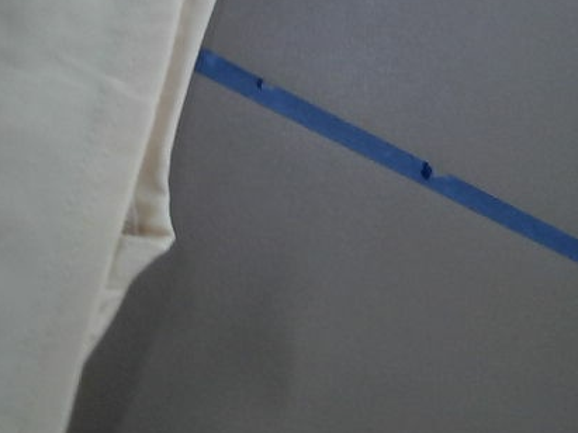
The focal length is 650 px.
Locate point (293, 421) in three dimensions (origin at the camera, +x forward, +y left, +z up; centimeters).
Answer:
(22.4, -0.1, -7.0)

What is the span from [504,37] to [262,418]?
197 mm

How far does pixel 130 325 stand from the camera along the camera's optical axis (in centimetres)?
20.8

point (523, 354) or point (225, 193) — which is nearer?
point (225, 193)

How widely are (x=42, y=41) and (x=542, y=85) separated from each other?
214mm

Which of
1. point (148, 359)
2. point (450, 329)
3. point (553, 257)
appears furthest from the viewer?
point (553, 257)

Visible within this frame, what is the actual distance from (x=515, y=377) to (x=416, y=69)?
130 mm

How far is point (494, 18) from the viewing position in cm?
29.7

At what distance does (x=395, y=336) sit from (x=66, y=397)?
0.395ft

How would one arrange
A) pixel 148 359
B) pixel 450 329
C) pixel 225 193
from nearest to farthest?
1. pixel 148 359
2. pixel 225 193
3. pixel 450 329

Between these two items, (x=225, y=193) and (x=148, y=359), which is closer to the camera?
(x=148, y=359)

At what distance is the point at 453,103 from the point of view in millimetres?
278

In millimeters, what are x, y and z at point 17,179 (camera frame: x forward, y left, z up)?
(194, 83, 11)

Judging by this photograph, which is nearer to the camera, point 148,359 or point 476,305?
point 148,359

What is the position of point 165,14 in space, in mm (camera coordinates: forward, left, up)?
(228, 44, 72)

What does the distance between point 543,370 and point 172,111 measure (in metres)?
0.179

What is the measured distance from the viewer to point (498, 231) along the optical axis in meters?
0.274

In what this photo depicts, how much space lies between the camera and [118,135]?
0.212 metres

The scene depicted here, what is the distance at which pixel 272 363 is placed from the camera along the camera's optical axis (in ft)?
0.737

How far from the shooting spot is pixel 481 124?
0.282 m

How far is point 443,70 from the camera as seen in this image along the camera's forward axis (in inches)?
11.01

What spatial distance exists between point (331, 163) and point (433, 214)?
0.157 feet

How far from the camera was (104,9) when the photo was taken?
0.726 ft
